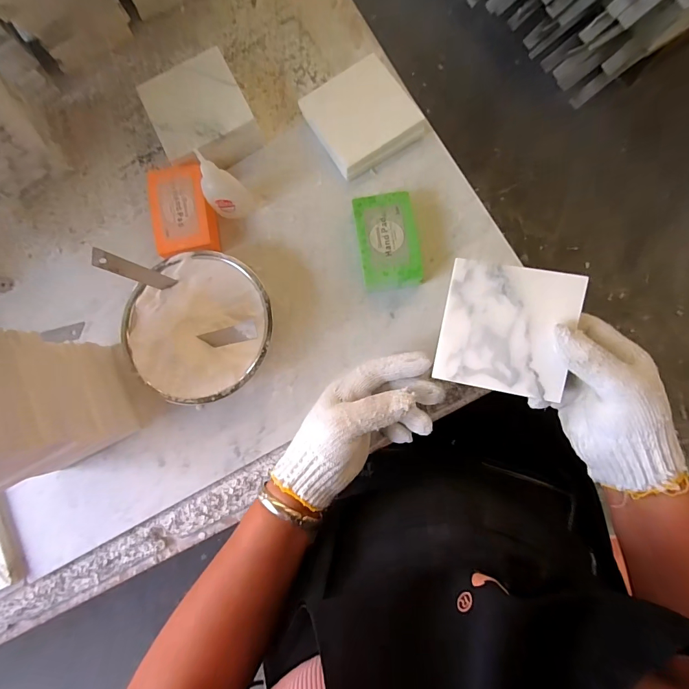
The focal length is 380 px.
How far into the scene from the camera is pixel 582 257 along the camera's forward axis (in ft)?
4.08

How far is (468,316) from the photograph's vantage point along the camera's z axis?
0.31 metres

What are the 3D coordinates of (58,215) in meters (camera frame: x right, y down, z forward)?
(-0.350, -0.158, 0.466)

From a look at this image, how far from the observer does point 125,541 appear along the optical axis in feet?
1.32

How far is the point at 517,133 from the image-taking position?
4.029ft

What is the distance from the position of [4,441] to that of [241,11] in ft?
1.77

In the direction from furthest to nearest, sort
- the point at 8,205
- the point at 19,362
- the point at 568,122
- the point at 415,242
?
the point at 568,122
the point at 8,205
the point at 415,242
the point at 19,362

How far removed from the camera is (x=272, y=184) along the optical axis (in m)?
0.43

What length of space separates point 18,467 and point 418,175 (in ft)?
1.51

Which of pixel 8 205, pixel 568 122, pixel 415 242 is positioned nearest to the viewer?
pixel 415 242

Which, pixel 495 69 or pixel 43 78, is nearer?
pixel 43 78

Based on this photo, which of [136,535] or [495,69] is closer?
[136,535]

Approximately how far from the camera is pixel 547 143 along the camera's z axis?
1192 millimetres

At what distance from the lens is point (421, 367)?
326 mm

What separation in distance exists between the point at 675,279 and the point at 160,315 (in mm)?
1506

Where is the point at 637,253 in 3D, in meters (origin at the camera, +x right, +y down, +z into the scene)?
(0.975, -0.303, 1.268)

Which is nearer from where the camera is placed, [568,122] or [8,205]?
[8,205]

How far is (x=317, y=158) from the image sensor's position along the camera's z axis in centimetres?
43.3

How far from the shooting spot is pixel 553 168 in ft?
3.98

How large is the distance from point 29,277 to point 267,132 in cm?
33.3

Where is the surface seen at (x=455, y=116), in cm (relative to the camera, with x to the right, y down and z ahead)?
(38.9, -80.0, 133.5)

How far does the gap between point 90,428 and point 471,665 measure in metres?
0.34

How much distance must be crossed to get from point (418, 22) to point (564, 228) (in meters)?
0.99
